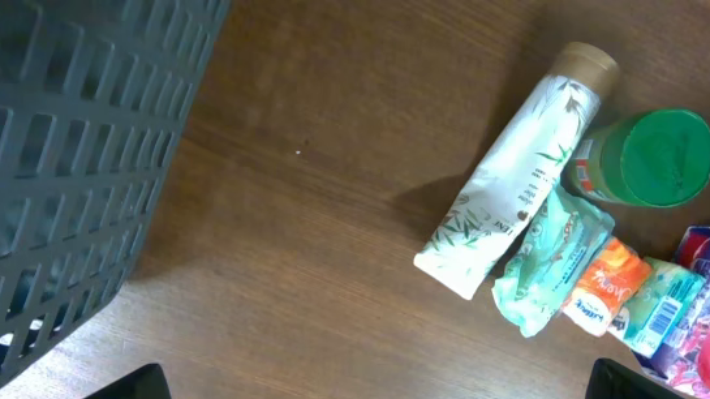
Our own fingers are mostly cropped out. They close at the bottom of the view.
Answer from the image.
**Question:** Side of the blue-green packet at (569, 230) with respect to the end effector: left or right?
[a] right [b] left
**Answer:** [a]

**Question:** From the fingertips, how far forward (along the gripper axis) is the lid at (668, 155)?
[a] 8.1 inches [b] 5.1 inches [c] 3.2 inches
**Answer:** [a]

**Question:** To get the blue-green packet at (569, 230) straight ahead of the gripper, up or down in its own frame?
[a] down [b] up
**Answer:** [a]

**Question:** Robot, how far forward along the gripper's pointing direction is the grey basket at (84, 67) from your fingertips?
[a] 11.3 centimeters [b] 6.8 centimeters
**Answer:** [a]

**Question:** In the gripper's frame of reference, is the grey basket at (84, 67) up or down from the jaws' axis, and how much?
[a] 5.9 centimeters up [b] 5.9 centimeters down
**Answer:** [a]

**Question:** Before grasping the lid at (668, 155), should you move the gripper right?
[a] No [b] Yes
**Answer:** [b]

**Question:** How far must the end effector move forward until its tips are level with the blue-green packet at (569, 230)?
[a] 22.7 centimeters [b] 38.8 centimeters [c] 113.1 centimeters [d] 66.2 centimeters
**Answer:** [a]

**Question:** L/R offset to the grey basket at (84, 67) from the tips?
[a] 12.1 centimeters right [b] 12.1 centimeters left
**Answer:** [b]

